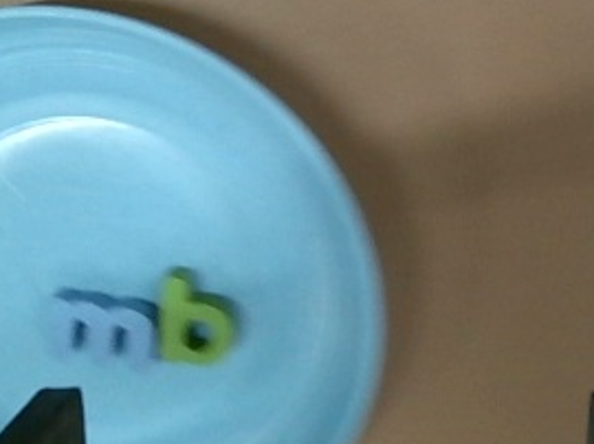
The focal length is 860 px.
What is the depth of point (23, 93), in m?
0.27
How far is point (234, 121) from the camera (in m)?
0.27
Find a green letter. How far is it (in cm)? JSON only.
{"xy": [194, 326], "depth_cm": 29.4}
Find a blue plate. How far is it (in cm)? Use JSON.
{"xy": [34, 196], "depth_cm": 28.5}
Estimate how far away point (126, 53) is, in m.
0.26
